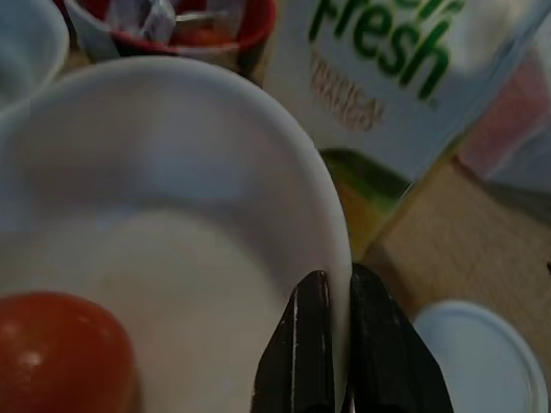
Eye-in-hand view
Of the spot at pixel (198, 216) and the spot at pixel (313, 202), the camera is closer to the spot at pixel (313, 202).
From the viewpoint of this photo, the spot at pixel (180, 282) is 5 inches away.
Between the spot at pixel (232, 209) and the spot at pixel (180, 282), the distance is 1 inch.
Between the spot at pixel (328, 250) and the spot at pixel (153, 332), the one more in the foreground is the spot at pixel (328, 250).
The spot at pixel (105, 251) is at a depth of 6 inches.
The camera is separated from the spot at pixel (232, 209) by 6 inches.
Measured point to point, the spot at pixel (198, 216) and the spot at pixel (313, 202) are 2 inches apart.
